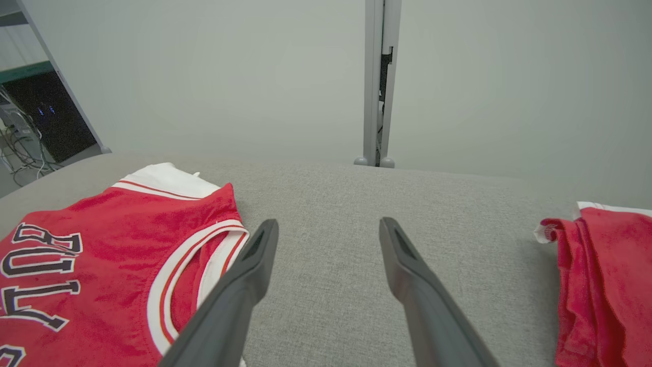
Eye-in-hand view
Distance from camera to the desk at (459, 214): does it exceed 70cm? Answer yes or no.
No
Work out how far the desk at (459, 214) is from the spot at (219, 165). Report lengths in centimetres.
About 37.8cm
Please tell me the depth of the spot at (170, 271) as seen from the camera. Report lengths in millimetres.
About 217mm
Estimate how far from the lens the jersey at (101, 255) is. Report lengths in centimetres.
About 21.7cm
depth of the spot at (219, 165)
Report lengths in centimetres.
About 43.7cm
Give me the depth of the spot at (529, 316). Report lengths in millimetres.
About 182mm
